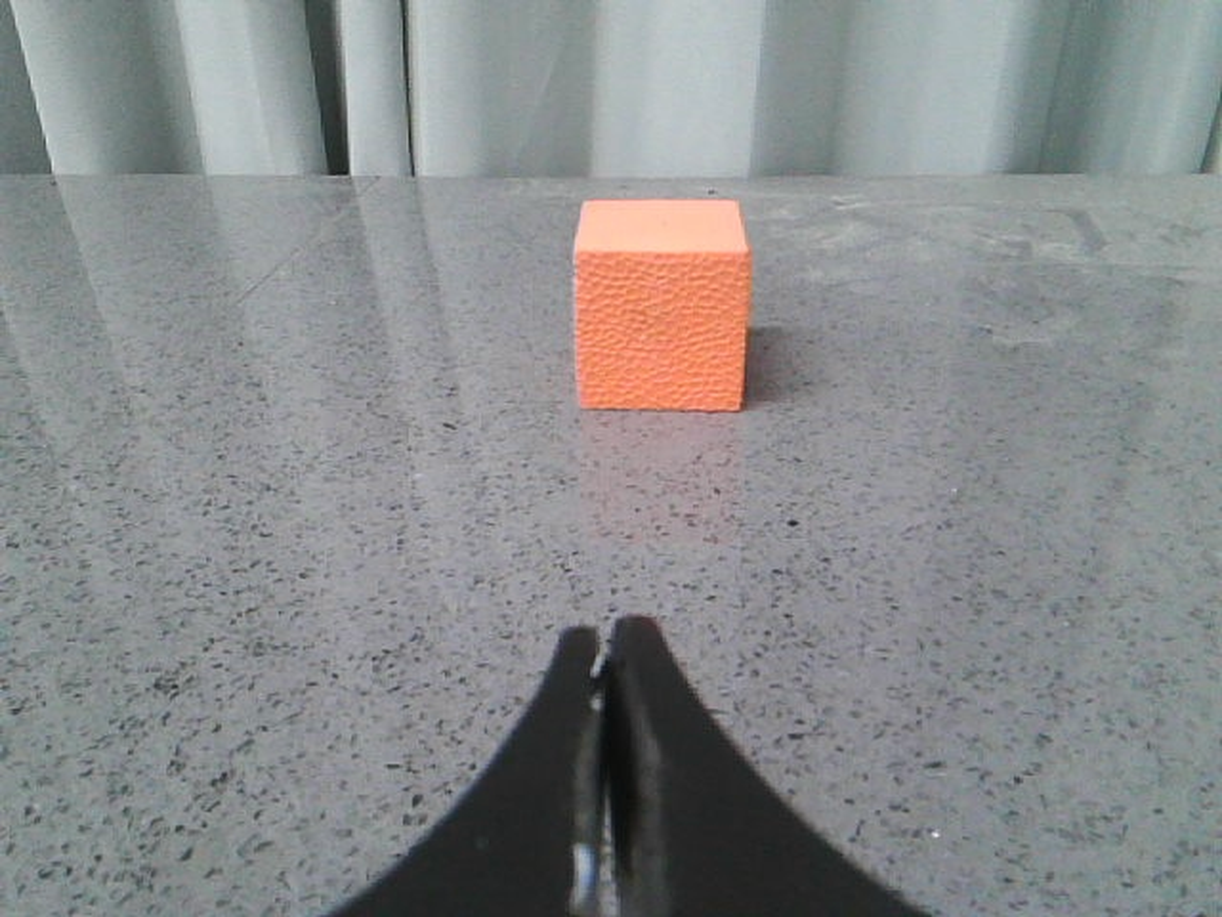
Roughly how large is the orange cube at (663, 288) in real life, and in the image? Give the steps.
Real size: about 8.2 cm
Edge pixels: (663, 199), (663, 409)
Apparent size = 409 - 199 = 210 px
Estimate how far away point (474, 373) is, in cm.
36.8
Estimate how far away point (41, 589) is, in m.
0.25
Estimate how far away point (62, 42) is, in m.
0.63
